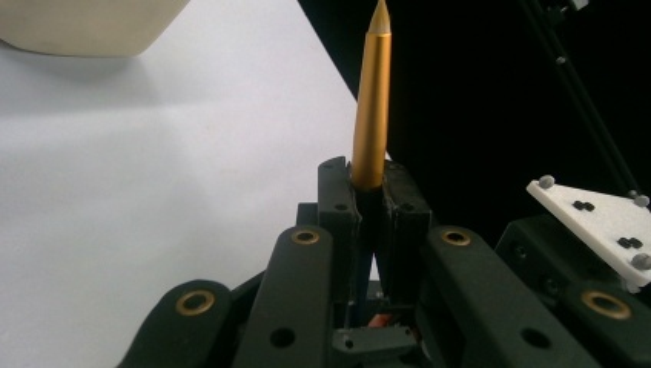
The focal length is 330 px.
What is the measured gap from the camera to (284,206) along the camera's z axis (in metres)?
0.258

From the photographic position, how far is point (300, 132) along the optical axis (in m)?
0.323

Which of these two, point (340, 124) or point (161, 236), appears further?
point (340, 124)

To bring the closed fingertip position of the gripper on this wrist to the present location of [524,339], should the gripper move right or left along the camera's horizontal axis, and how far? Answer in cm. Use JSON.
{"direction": "right", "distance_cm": 2.1}

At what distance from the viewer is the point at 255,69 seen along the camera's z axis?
308mm

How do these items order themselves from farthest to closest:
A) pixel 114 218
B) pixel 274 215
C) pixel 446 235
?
pixel 274 215
pixel 114 218
pixel 446 235

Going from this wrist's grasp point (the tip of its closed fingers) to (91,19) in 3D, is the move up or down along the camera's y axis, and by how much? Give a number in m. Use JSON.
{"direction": "up", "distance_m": 0.076}

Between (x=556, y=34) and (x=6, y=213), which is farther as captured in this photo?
(x=556, y=34)

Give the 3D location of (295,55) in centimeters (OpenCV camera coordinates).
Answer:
(-3.5, -15.0, 38.9)

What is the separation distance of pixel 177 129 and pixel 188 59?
67 mm

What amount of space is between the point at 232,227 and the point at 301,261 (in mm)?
152

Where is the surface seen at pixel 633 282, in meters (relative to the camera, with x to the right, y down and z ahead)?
(0.106, 0.034, 0.114)

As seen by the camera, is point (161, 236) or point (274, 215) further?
point (274, 215)

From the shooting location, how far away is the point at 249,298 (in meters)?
0.067

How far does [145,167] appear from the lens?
0.177m

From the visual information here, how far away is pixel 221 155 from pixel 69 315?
126mm

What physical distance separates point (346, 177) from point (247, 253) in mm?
132

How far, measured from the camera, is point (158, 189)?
0.178m

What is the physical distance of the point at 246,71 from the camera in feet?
0.968

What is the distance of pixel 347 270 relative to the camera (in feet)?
0.264

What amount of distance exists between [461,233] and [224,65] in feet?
0.826

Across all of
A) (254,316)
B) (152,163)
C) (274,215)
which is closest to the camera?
(254,316)

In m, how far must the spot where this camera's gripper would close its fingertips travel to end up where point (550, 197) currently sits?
0.097

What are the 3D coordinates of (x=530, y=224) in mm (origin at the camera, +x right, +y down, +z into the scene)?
(97, 19, 156)

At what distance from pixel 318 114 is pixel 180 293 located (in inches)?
12.90

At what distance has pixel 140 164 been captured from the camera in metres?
0.176

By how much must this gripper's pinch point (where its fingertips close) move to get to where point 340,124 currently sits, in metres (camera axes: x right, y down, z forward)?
(0.008, -0.074, 0.292)
